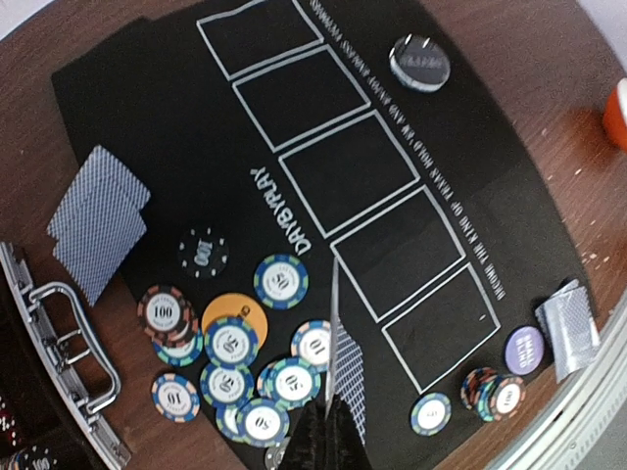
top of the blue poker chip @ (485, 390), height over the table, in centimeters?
3.2 cm

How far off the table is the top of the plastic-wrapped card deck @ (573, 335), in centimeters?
3.4 cm

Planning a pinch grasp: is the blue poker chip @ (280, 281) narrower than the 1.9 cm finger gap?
no

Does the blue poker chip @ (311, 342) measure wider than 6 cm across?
no

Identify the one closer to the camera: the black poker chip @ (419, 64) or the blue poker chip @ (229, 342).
the blue poker chip

